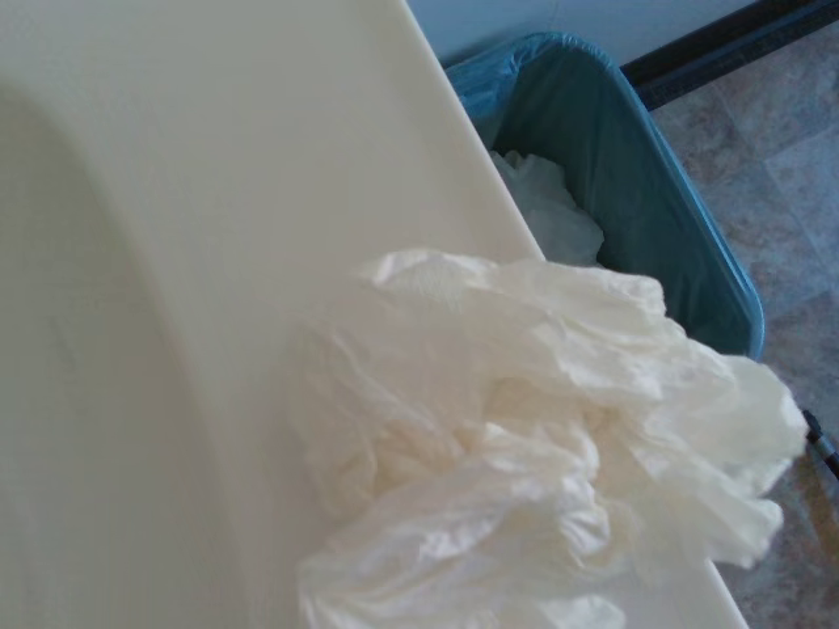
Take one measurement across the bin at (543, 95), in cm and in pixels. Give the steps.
Real span ≈ 33.8 cm
Edge pixels: (496, 49), (763, 322)
Span in the image = √((763 − 496)² + (322 − 49)²) = 382 px
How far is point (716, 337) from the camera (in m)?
0.715
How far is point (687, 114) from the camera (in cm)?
111.6
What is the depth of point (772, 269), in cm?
108.8
